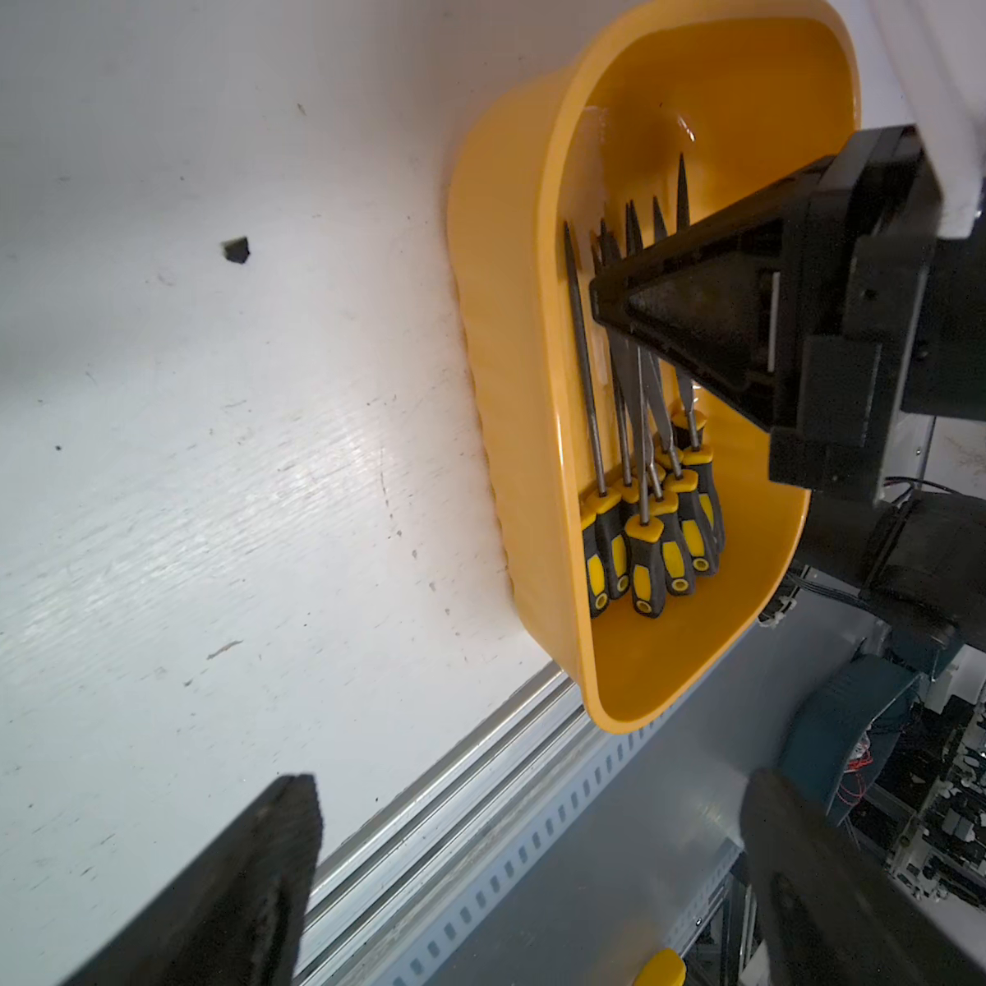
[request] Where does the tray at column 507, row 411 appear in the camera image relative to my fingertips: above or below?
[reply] Above.
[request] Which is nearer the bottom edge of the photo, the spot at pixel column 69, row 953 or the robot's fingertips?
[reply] The spot at pixel column 69, row 953.
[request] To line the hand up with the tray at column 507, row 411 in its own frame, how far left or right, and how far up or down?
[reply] 1.0cm to the left, 2.5cm up.
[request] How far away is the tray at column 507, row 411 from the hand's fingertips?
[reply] About 11.7cm.
